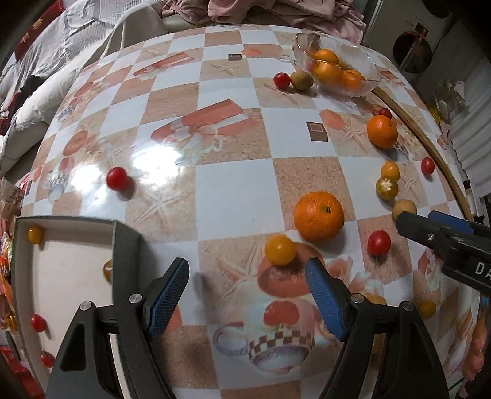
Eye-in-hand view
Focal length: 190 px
Am I right that the yellow cherry tomato near 280,249 is wider than 4 centimetres? (yes/no)
no

Can you estimate how far the orange near 319,215 is from the yellow cherry tomato near 280,249?
The yellow cherry tomato near 280,249 and the orange near 319,215 are 3.3 centimetres apart.

